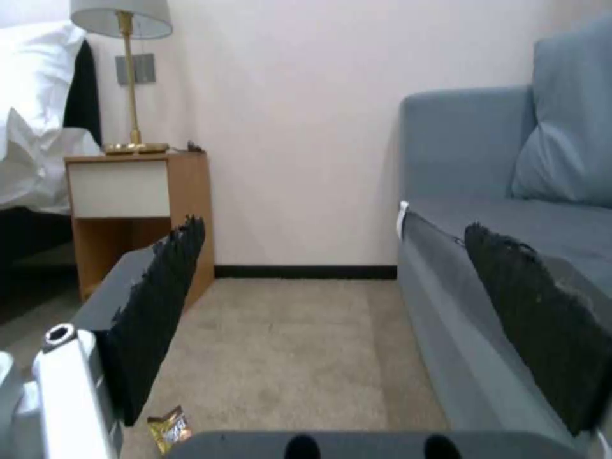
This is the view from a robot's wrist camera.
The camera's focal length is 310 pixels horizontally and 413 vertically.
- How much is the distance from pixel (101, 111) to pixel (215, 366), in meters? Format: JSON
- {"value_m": 1.1}
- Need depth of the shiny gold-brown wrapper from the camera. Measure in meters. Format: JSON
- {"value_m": 0.6}
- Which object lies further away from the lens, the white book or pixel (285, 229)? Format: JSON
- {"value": null}
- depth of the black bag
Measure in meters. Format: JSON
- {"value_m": null}
